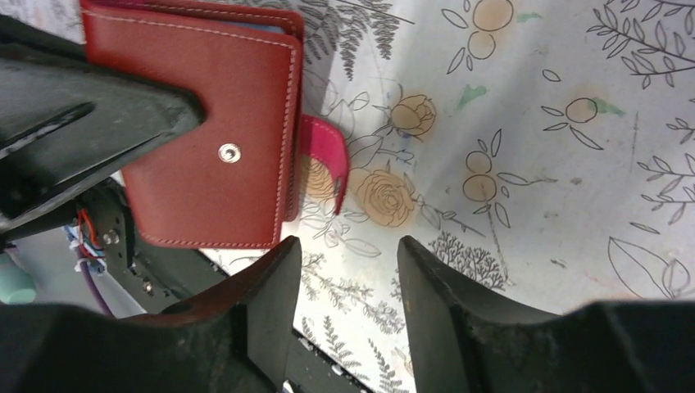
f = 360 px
far object the spot at pixel (47,234) vs the spot at pixel (542,255)	The spot at pixel (47,234).
3D distance between the spot at pixel (47,234) and the spot at pixel (656,268)	0.607 m.
d(the spot at pixel (211,220), the spot at pixel (537,255))	0.141 m.
measured depth of the spot at pixel (138,249)	0.317 m.
closer to viewer the spot at pixel (547,322) vs the spot at pixel (537,255)	The spot at pixel (547,322).
